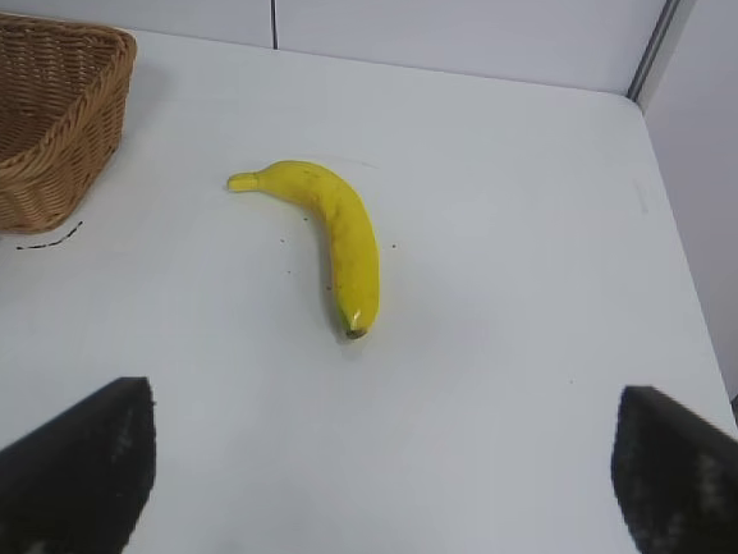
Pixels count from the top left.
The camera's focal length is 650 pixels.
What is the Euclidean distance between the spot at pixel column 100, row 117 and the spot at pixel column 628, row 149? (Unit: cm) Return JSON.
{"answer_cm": 46.6}

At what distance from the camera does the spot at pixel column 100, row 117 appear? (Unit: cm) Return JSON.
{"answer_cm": 49.7}

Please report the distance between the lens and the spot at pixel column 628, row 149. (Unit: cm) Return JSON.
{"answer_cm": 62.2}

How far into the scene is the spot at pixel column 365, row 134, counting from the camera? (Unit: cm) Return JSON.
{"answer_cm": 60.8}

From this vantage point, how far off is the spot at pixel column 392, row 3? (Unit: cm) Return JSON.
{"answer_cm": 65.2}

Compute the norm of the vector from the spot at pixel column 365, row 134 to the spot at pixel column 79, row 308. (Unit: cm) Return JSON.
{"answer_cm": 29.1}

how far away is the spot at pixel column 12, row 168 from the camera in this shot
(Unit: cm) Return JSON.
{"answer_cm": 42.8}

